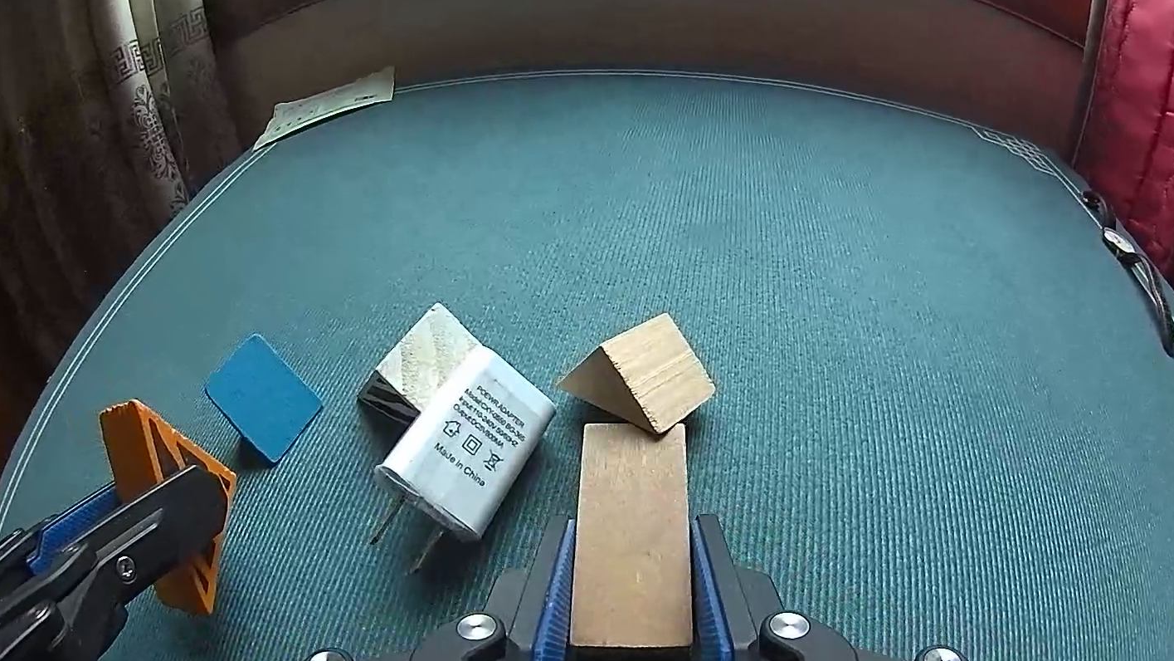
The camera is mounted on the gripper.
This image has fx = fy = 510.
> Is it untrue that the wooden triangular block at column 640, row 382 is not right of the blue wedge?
Yes
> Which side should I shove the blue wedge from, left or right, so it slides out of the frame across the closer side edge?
Right
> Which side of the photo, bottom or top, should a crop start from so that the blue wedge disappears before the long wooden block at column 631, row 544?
Top
